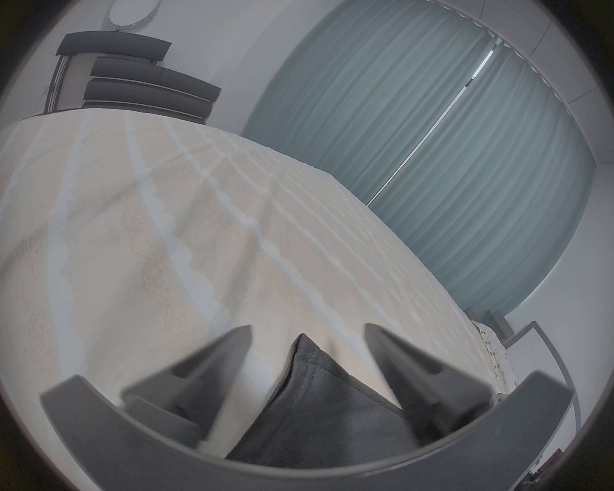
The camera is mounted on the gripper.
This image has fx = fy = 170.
what depth is the point at (221, 134) at
I need it in millimetres.
It's about 346 millimetres away.
what depth is the point at (452, 206) at
I need it in millimetres.
It's about 991 millimetres away.
what depth is the point at (356, 186) at
I need it in millimetres.
It's about 1321 millimetres away.
what depth is the point at (208, 203) at
I need it in millimetres.
It's about 147 millimetres away.
what depth is the point at (319, 306) at
I need it in millimetres.
It's about 140 millimetres away.
what depth is the point at (203, 296) at
I need it in millimetres.
It's about 86 millimetres away.
